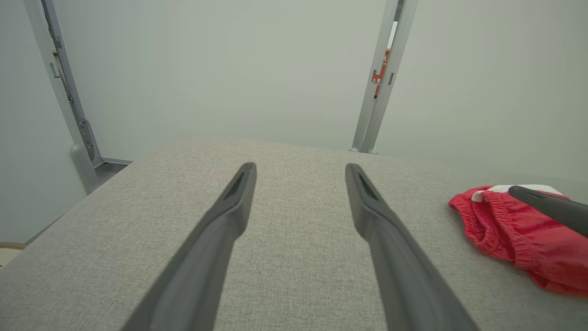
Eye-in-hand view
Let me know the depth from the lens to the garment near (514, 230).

24.1 centimetres.

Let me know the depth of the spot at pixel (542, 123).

70.7 centimetres.

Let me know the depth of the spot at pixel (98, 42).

66.8 centimetres.

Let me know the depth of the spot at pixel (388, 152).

79.1 centimetres.

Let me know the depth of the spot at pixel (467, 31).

60.3 centimetres.

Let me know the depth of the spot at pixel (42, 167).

52.6 centimetres.

